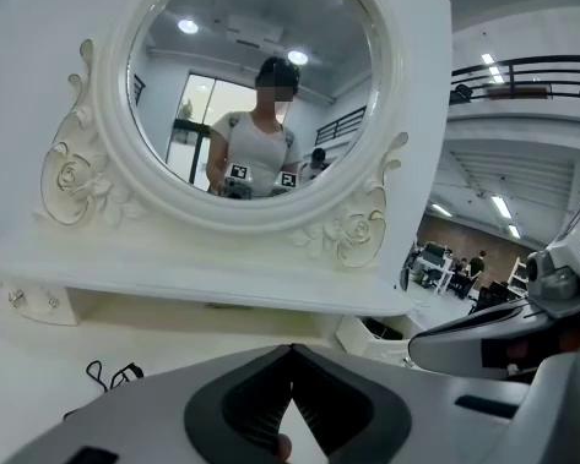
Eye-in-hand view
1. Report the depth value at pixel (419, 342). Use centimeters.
approximately 10.3 cm
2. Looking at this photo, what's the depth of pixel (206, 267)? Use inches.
approximately 9.9 in
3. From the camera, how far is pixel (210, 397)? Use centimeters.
approximately 4.3 cm
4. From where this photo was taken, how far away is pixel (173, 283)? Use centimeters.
approximately 18.6 cm
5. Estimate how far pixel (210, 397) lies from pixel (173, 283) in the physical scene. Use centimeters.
approximately 17.9 cm
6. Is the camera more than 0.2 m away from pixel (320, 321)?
yes
